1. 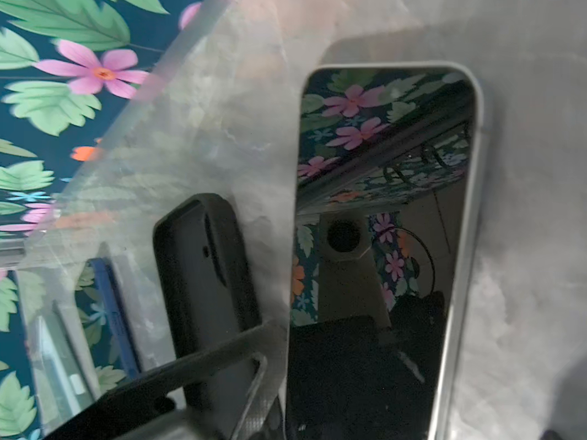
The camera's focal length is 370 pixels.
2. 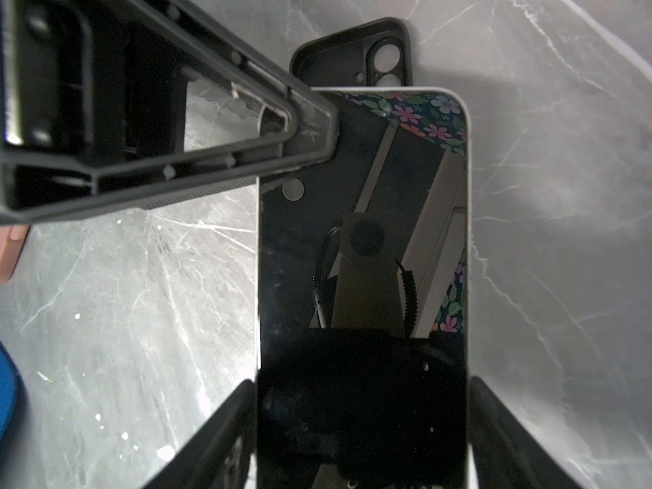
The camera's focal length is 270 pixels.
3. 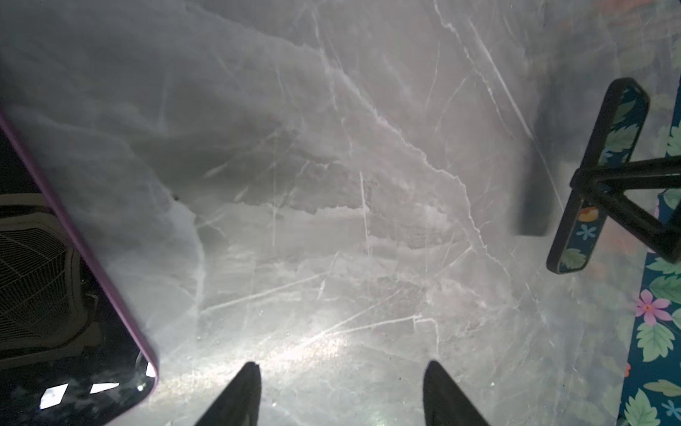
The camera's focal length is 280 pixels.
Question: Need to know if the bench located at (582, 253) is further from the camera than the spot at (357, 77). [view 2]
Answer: no

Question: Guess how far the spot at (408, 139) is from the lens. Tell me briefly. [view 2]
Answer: The depth is 8.9 cm.

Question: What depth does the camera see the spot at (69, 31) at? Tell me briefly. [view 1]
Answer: Approximately 25.7 cm.

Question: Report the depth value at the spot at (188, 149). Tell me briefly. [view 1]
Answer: The depth is 22.4 cm.

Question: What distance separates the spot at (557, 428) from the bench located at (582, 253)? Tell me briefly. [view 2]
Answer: approx 7.4 cm

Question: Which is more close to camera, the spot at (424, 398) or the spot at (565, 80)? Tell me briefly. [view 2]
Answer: The spot at (424, 398), by the look of it.

